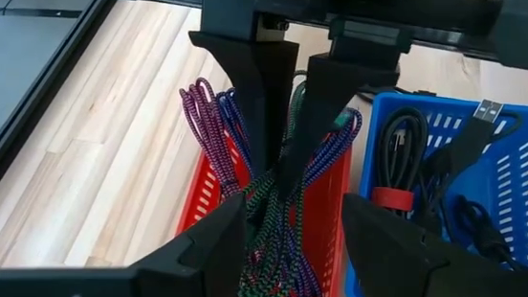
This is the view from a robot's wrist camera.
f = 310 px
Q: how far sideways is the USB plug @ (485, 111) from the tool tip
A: right 12.2cm
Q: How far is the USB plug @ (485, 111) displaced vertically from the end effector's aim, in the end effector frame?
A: up 1.6cm
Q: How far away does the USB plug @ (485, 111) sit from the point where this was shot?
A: 18.8cm
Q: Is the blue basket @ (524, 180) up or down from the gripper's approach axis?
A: down
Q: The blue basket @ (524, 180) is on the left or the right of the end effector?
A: right
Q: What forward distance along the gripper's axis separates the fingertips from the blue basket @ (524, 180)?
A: 9.6cm
